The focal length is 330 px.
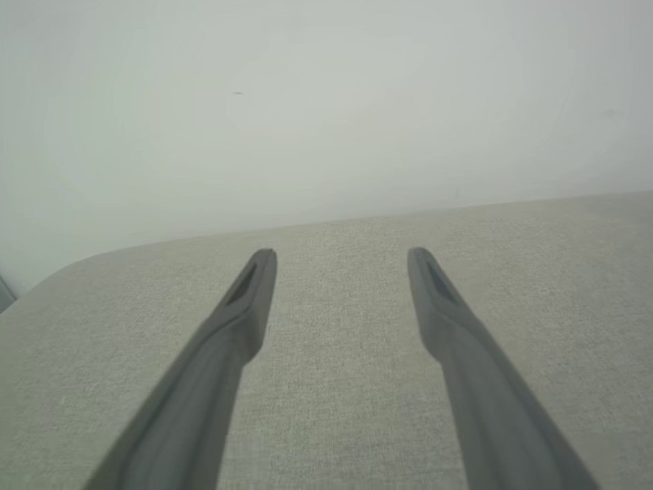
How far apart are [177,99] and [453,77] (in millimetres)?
459

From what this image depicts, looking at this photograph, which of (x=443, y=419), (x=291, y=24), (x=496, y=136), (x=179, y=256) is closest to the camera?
(x=443, y=419)

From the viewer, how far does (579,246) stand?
0.31m

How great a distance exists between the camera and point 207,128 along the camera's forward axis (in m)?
0.58

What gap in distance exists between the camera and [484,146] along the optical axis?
0.58m

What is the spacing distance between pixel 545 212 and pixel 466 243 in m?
0.13

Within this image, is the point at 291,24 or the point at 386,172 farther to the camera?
the point at 386,172

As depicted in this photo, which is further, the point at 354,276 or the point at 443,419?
the point at 354,276

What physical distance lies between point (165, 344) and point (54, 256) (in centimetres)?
62.8

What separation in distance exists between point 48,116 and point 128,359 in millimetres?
534

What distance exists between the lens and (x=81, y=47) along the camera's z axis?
52.1cm

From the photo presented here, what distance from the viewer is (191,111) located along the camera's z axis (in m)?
0.57

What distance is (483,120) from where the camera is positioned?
1.812 ft

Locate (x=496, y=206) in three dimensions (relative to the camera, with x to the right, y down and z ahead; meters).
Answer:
(0.227, -0.051, 0.419)

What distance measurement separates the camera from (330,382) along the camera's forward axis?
228 mm

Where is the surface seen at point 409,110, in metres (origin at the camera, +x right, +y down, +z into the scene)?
(0.144, -0.231, 0.549)

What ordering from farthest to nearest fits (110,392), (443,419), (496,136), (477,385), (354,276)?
(496,136) → (354,276) → (110,392) → (443,419) → (477,385)

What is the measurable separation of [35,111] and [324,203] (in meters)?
0.52

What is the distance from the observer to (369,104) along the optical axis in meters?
0.55

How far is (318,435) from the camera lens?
20.0 cm

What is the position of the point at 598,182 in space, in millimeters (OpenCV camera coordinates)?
(546, -124, 602)

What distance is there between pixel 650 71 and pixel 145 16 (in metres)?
0.84

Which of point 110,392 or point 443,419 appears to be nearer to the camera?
point 443,419
